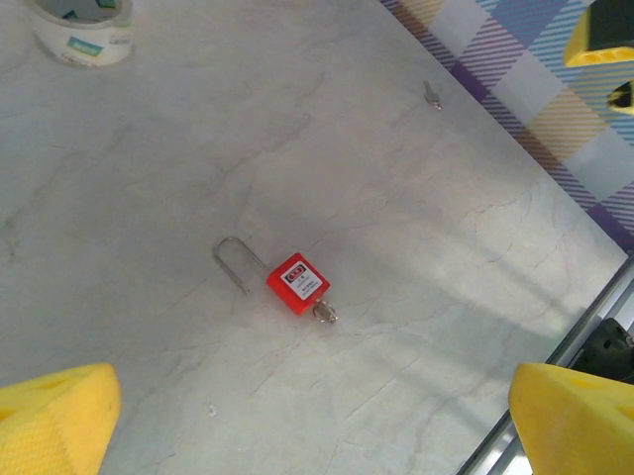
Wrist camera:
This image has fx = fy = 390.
The gripper should back off from the tiny silvery-grey metal key seen at (x=325, y=313); which way should it move sideways?
A: right B: left
-> B
what move in the camera's directions, left/right, up/down and forward/back, gets the padlock seen at (x=297, y=282) to where the tiny silvery-grey metal key seen at (x=325, y=313) is?
A: left 2.5 centimeters, then up 3.0 centimeters, then forward 1.2 centimeters B: right 2.5 centimeters, then down 3.0 centimeters, then forward 1.2 centimeters C: left 2.5 centimeters, then down 3.0 centimeters, then forward 1.2 centimeters D: right 2.5 centimeters, then up 3.0 centimeters, then forward 1.2 centimeters
-> B
